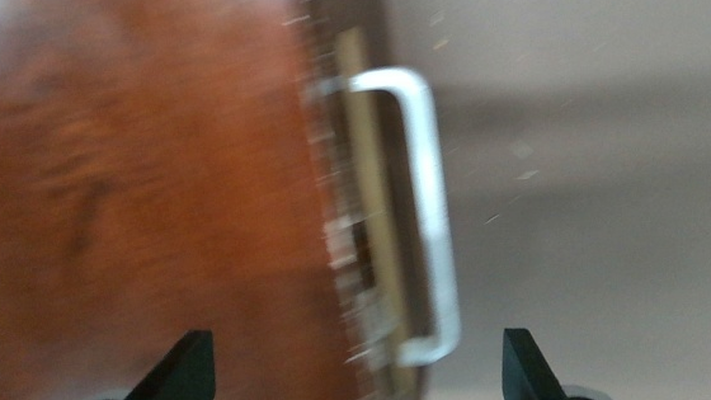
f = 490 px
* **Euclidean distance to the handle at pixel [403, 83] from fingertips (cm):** 12.0
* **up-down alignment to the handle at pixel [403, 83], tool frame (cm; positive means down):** -9.3
